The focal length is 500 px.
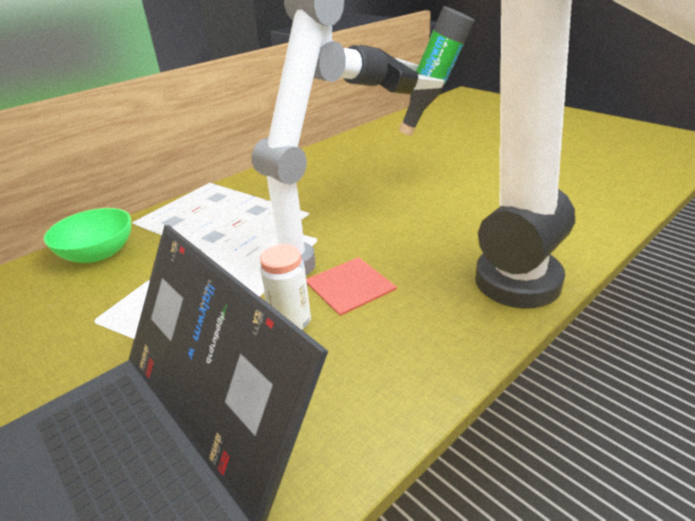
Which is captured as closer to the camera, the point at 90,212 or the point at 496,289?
the point at 496,289

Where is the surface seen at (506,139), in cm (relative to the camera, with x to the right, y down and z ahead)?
(20.7, -15.8, 65.8)

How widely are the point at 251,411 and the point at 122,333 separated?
0.348 meters

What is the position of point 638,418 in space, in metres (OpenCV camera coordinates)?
(0.845, 0.461, 1.464)

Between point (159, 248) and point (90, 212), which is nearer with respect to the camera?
point (159, 248)

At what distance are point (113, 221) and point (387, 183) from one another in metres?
0.569

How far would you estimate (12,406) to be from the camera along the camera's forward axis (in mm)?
642

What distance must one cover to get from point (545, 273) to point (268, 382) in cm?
46.9

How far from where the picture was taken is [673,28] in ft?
1.490

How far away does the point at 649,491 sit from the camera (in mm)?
1282

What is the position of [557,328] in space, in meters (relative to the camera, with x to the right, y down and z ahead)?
(0.298, 0.097, 0.714)

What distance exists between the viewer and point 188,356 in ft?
1.910

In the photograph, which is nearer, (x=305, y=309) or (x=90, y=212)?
(x=305, y=309)

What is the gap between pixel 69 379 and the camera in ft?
2.216

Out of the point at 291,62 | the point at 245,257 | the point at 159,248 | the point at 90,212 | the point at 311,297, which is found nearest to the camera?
the point at 159,248

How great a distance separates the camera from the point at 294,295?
27.02 inches

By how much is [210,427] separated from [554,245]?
1.658 ft

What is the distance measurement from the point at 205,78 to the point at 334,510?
3.449 feet

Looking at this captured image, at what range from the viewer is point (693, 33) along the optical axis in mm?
439

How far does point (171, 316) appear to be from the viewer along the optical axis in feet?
2.013

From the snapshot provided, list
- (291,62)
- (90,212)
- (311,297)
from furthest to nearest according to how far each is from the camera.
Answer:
(90,212)
(311,297)
(291,62)

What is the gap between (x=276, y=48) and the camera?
52.28 inches

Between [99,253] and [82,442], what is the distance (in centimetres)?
39.5
